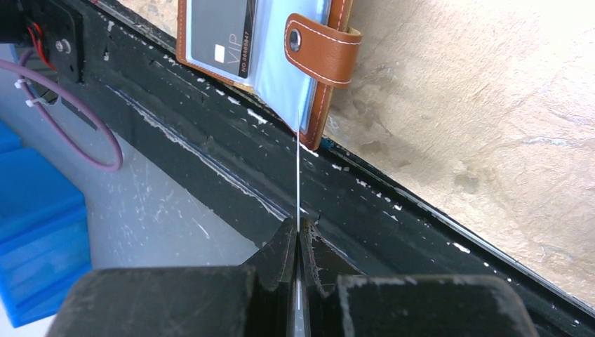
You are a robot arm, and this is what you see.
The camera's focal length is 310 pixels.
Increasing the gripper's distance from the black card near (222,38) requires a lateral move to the right.
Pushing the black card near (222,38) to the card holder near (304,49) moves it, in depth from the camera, closer
